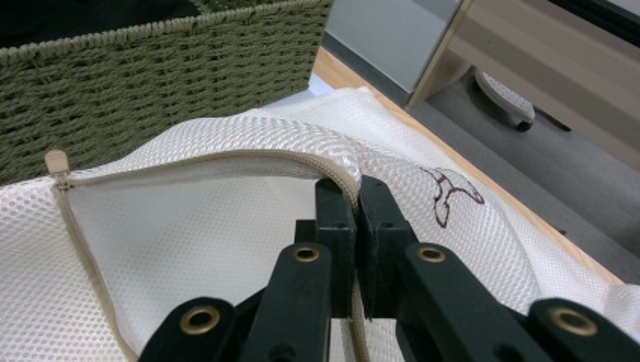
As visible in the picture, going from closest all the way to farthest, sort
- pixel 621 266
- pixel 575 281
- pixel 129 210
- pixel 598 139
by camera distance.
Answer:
pixel 129 210, pixel 575 281, pixel 598 139, pixel 621 266

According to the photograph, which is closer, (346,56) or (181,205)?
(181,205)

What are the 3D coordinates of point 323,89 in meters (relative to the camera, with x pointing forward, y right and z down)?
(0.439, 0.006, -0.122)

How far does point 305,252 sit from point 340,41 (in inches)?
67.88

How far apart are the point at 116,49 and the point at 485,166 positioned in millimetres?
1483

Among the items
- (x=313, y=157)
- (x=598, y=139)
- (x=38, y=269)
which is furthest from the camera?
(x=598, y=139)

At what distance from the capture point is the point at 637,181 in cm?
162.6

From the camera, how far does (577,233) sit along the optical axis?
131.1 cm

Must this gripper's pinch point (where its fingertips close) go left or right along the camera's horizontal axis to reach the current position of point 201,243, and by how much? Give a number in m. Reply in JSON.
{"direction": "left", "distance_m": 0.103}

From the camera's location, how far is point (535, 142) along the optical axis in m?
1.632

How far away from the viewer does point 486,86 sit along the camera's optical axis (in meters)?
1.706

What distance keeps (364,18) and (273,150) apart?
1.581 metres

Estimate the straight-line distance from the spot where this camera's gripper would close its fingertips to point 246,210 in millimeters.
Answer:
190

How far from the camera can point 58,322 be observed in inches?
8.21

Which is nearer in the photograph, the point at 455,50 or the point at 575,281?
the point at 575,281

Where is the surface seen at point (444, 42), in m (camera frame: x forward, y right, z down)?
(1.325, 0.508, -0.559)

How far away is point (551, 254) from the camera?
337 mm

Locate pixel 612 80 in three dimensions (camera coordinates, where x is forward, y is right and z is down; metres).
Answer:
(1.049, 0.942, -0.322)

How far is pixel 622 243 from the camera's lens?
52.43 inches

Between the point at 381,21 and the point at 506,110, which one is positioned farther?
the point at 506,110

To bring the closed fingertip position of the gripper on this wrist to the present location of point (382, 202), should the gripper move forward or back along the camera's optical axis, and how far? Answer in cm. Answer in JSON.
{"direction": "back", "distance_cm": 2.4}

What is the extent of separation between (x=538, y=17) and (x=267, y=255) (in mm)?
1295

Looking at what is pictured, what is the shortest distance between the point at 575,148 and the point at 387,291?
208.7cm

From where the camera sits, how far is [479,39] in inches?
49.21

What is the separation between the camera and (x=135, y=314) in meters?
0.223

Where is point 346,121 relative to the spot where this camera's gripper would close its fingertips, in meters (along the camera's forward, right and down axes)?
(0.289, 0.024, -0.079)

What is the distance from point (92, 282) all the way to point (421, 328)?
0.244 meters
